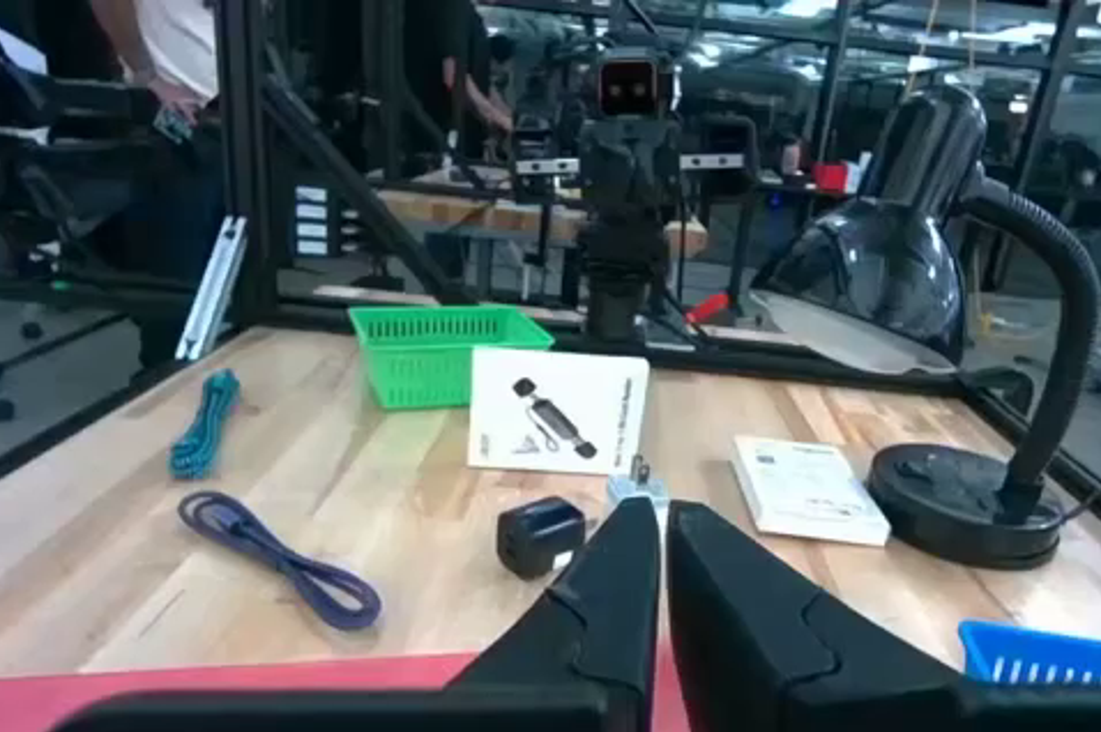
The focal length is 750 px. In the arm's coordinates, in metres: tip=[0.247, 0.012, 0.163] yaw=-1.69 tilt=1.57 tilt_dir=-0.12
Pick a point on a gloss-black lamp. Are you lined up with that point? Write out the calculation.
Gloss-black lamp: at (862, 291)
Where the gripper would land if lowered vertically: below the image
Gap right in the image ≈ 0.132 m
Gap up in the image ≈ 0.311 m
Image right, in the arm's axes = (cos(yaw), sin(yaw)) = (cos(-1.69), sin(-1.69)) = (-0.119, -0.993)
Image up, in the arm's axes = (-sin(yaw), cos(yaw)) = (0.993, -0.119)
Move = gap right * image right + gap up * image up = 0.132 * (-0.119, -0.993) + 0.311 * (0.993, -0.119) = (0.293, -0.168) m
Goal = tip + move = (0.247, 0.012) + (0.293, -0.168) = (0.540, -0.156) m
Length of the move = sqrt(0.293^2 + (-0.168)^2) = 0.338 m
Lined up (within 0.02 m)? 0.338 >= 0.02, so no
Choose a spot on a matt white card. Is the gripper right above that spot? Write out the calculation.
Matt white card: at (553, 401)
Where the gripper would land if lowered vertically: below the image
Gap right in the image ≈ -0.036 m
Gap up in the image ≈ 0.377 m
Image right, in the arm's axes = (cos(yaw), sin(yaw)) = (cos(-1.69), sin(-1.69)) = (-0.119, -0.993)
Image up, in the arm's axes = (-sin(yaw), cos(yaw)) = (0.993, -0.119)
Move = gap right * image right + gap up * image up = -0.036 * (-0.119, -0.993) + 0.377 * (0.993, -0.119) = (0.379, -0.009) m
Goal = tip + move = (0.247, 0.012) + (0.379, -0.009) = (0.626, 0.003) m
Length of the move = sqrt(0.379^2 + (-0.009)^2) = 0.379 m
Lined up (within 0.02 m)? 0.379 >= 0.02, so no
